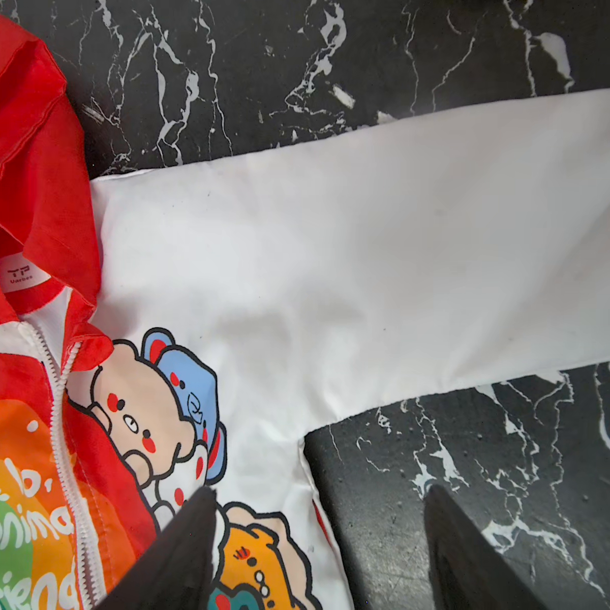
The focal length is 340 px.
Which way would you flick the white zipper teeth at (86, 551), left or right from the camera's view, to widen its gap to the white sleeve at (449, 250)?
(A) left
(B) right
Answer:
A
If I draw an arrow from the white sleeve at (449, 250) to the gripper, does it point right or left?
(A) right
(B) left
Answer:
B
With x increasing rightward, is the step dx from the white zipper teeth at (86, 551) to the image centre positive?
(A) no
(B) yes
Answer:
B
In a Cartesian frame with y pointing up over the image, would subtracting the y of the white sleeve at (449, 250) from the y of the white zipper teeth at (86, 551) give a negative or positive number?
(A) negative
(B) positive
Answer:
A
